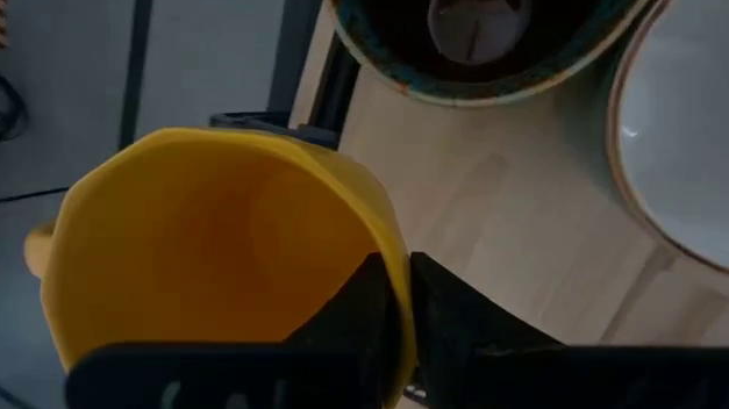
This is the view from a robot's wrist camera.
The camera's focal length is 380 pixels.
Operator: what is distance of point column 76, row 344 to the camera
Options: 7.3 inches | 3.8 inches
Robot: 3.8 inches
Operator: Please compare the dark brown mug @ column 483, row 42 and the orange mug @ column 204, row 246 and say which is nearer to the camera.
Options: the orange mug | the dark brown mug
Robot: the orange mug
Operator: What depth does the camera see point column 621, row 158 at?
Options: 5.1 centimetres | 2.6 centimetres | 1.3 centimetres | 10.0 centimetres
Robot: 10.0 centimetres
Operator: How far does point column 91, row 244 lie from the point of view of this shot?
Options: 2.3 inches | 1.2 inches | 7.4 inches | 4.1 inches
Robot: 4.1 inches
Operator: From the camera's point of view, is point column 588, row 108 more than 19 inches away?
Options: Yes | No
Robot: No
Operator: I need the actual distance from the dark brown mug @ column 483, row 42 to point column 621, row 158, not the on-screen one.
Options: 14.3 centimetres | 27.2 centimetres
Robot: 14.3 centimetres
